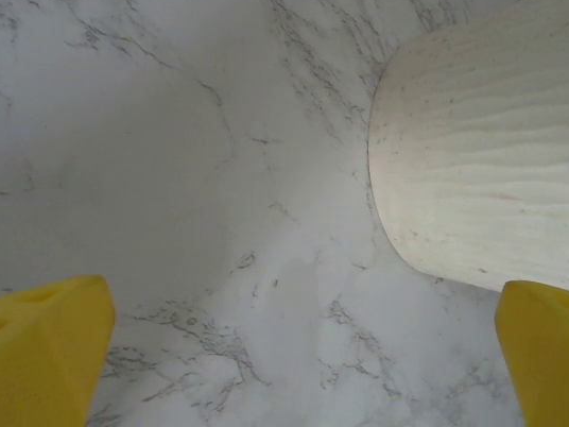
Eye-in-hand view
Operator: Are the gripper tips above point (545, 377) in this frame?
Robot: yes
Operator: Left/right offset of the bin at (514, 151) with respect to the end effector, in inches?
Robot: 4.6 to the right
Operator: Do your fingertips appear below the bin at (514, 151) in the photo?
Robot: yes
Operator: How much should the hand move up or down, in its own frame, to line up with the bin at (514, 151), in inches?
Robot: 1.3 down
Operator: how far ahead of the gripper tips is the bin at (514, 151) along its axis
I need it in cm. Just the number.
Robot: 14.1
